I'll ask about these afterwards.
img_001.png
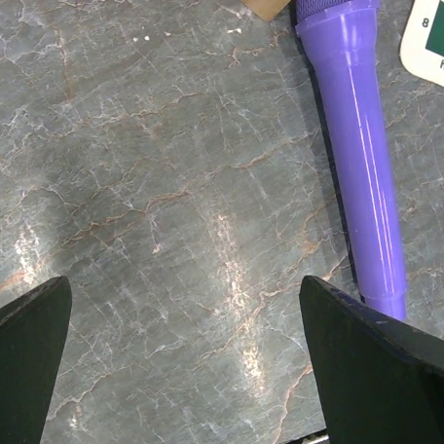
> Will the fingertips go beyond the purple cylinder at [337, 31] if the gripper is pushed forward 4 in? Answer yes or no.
No.
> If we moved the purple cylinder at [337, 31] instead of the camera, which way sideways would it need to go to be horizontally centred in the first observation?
Left.
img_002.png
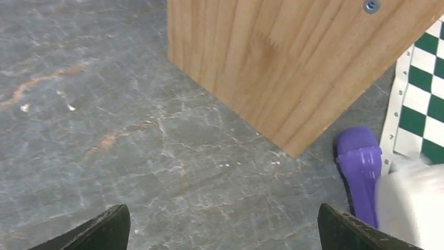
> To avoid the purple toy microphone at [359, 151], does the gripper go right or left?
Left.
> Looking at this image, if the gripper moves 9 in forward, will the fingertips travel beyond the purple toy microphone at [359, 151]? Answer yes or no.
Yes.
